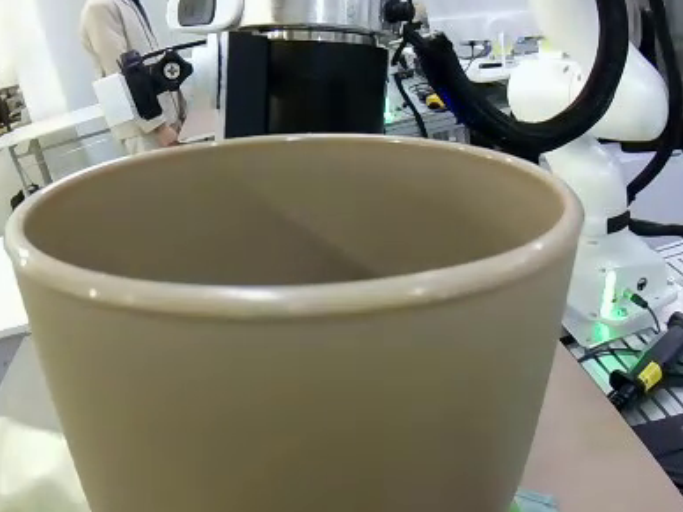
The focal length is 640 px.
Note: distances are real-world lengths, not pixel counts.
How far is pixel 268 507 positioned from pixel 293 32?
0.850 feet

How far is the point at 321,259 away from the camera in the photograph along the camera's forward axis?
0.131m

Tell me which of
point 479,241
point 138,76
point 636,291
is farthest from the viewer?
point 636,291

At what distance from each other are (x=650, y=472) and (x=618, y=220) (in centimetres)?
47.5

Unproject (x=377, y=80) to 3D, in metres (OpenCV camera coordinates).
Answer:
(0.019, -0.087, 0.310)

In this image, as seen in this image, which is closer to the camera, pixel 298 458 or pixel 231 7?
pixel 298 458

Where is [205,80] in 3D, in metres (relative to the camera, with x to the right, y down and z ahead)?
(-0.067, -0.088, 0.305)

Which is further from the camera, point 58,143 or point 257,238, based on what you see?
point 58,143

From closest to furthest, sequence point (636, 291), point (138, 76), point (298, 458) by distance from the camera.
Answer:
point (298, 458) → point (138, 76) → point (636, 291)

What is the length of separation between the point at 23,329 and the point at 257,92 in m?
0.899

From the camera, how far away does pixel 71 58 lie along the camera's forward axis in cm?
348.3

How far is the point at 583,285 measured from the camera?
94.9cm

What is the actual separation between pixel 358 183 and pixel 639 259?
92.3 centimetres

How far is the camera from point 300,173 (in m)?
0.125

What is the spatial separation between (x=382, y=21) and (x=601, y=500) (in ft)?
1.399

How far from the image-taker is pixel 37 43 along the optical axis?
3.232m

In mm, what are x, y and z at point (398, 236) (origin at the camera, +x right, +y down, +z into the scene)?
(11, -4, 125)

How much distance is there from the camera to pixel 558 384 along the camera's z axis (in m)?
0.641

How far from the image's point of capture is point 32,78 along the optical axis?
331.7cm

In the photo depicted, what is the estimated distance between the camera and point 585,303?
0.955 m

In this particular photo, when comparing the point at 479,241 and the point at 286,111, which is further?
the point at 286,111

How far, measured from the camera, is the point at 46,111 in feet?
11.200

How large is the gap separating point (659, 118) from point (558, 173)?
18.2 centimetres
